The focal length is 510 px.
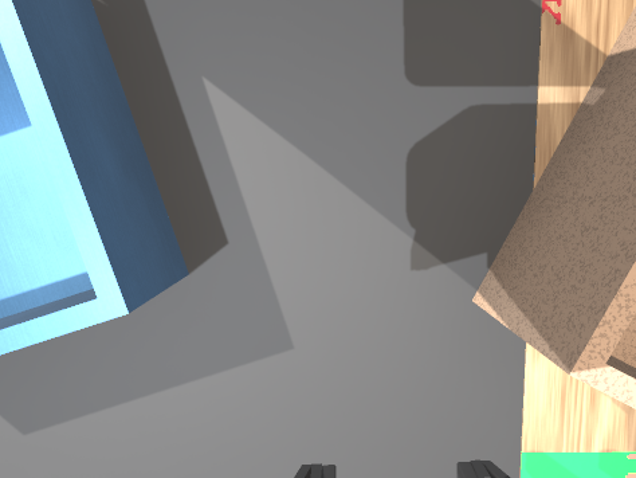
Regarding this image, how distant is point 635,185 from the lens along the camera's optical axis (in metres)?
0.132

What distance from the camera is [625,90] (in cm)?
16.3

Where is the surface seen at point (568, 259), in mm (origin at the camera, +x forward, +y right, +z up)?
(146, 73, -6)

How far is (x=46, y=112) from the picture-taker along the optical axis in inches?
5.28

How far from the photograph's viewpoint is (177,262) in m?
0.192

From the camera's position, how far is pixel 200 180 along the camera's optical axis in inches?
7.78

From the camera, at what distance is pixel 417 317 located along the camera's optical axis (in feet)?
0.663

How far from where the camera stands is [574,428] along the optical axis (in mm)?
205

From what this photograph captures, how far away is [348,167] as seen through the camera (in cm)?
19.6

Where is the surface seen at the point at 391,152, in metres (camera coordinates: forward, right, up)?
(0.196, 0.028, 0.033)

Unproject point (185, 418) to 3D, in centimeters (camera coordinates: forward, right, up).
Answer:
(20.7, -5.3, -7.2)

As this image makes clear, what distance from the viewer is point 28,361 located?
0.206 m
